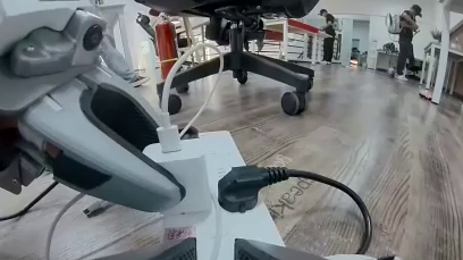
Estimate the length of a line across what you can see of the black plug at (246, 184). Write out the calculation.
Actual size ~ 4.7 cm
Edges: (221, 206), (265, 168)
Size in the image = sqrt((265 - 221)**2 + (206 - 168)**2) = 58 px
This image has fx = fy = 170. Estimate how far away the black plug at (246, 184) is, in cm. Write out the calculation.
Distance = focal length * actual size / size in the image = 170 * 4.7 / 58 = 13.8 cm
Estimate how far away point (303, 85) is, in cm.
37.1
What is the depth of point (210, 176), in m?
0.181
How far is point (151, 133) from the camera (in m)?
0.136
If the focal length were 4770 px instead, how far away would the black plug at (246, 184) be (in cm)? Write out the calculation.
Distance = focal length * actual size / size in the image = 4770 * 4.7 / 58 = 386.5 cm
